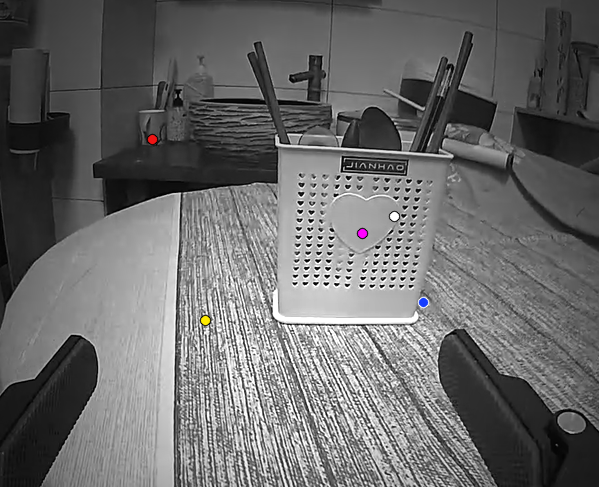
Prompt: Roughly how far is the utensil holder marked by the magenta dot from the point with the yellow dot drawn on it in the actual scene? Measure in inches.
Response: 6.1 in.

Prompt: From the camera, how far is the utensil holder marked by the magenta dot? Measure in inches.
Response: 13.4 in.

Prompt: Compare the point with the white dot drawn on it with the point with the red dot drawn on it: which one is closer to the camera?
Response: The point with the white dot drawn on it.

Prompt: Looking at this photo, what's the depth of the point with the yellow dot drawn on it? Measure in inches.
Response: 14.2 in.

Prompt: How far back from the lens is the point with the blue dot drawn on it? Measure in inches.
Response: 16.2 in.

